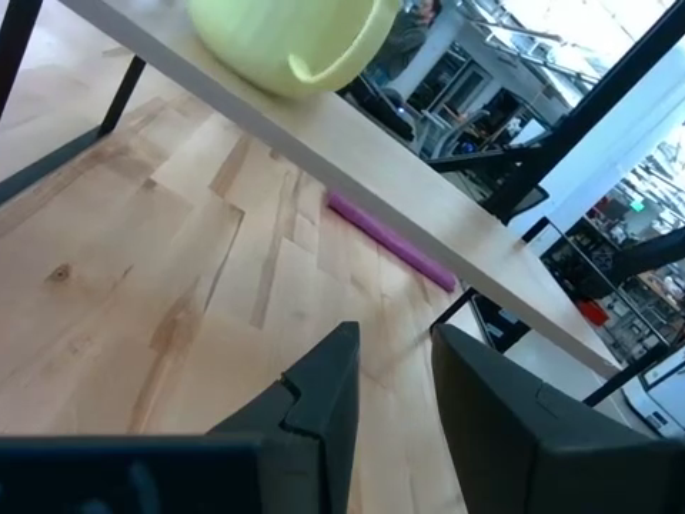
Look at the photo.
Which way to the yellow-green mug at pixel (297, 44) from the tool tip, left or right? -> left
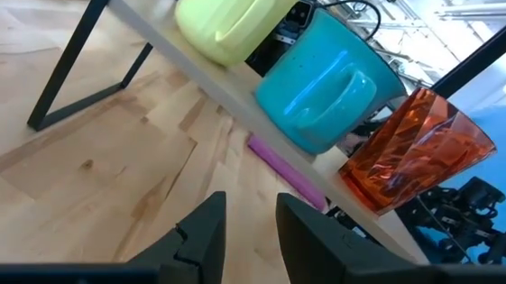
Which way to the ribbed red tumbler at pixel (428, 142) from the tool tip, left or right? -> right
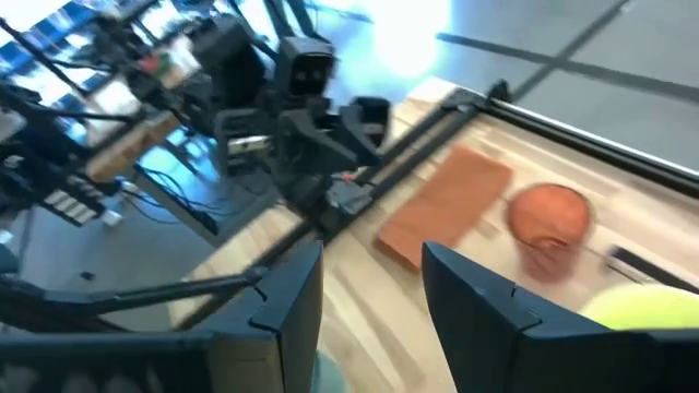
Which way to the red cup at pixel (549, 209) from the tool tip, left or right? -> right
